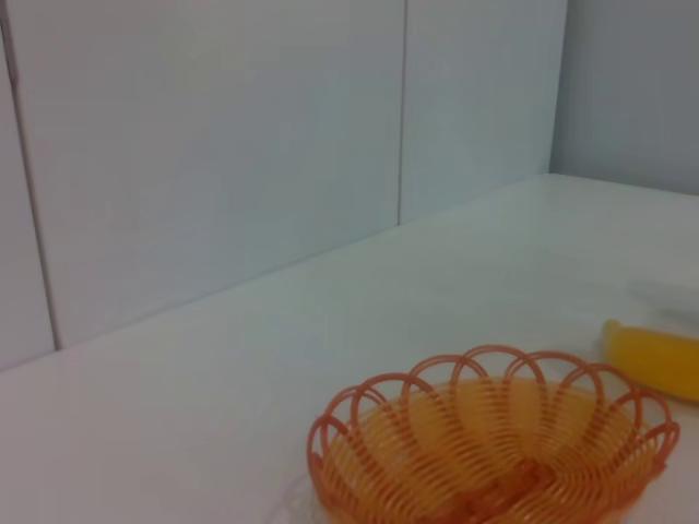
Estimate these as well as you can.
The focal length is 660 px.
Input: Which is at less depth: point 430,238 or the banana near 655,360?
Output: the banana near 655,360
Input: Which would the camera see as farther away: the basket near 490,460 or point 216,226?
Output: point 216,226
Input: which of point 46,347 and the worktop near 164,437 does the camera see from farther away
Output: point 46,347
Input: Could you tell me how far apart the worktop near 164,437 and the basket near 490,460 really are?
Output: 7.0 inches
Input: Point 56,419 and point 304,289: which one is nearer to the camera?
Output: point 56,419
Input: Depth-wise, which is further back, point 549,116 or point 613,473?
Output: point 549,116
